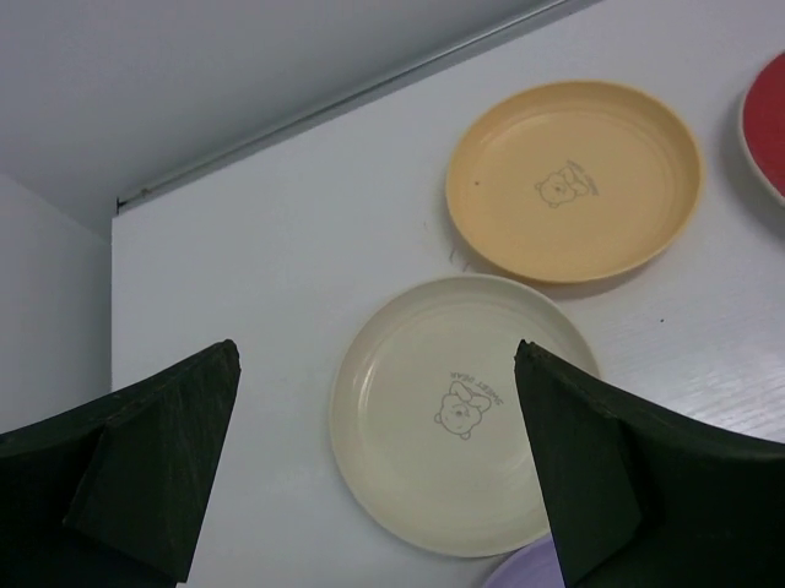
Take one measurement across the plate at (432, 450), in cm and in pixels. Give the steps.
True span ~ 19.8 cm
Edge pixels: (414, 542), (497, 278)
Span in pixels = sqrt((497 - 414)**2 + (542 - 278)**2) = 277 px
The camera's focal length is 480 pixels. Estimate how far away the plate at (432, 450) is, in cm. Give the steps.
Distance from the camera = focal length * true span / span in pixels = 480 * 19.8 / 277 = 34.3 cm
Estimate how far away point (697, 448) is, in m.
0.065
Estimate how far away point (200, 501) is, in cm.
12.1
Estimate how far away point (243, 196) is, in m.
0.512
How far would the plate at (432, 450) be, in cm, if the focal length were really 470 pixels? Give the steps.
Distance from the camera = focal length * true span / span in pixels = 470 * 19.8 / 277 = 33.6 cm
